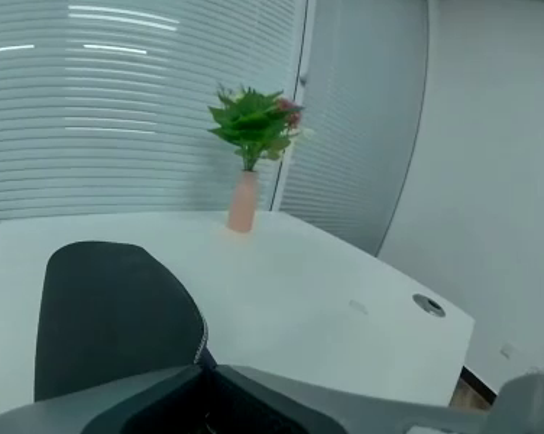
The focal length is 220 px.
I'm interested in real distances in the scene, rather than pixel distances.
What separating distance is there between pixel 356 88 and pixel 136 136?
2.871ft

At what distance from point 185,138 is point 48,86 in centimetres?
34.6

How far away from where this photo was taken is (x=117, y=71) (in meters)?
0.37

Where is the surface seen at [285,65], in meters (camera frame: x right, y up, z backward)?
(0.063, 0.475, -0.653)

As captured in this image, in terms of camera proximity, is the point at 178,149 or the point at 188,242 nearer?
the point at 188,242

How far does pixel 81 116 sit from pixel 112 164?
0.13 meters

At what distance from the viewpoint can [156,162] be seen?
0.49 m

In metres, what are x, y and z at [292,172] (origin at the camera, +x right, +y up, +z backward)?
(0.075, 0.154, -0.789)

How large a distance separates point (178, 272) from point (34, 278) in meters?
0.20

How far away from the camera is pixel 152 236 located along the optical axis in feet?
1.16

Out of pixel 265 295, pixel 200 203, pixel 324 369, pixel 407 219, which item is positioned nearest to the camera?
pixel 324 369

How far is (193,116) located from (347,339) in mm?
568

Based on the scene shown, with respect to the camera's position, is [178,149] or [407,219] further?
[407,219]

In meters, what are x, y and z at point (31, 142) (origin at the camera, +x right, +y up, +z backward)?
(-0.490, 0.191, -0.284)

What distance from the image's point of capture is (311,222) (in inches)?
37.18

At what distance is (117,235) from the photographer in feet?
1.06

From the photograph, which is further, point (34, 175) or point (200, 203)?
point (200, 203)

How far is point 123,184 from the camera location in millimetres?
449

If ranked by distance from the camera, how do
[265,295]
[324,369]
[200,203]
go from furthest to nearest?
1. [200,203]
2. [265,295]
3. [324,369]

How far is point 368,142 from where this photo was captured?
1.04 m

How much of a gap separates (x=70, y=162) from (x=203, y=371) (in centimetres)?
53.1

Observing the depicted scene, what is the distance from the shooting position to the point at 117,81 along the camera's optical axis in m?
0.38

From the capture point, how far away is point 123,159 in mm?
436
